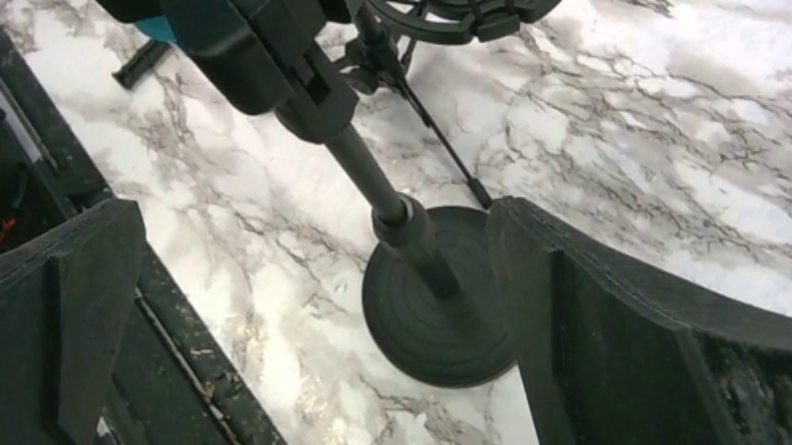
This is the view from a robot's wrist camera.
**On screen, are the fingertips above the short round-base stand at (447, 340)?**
yes

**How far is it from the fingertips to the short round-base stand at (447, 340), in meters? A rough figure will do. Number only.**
0.25

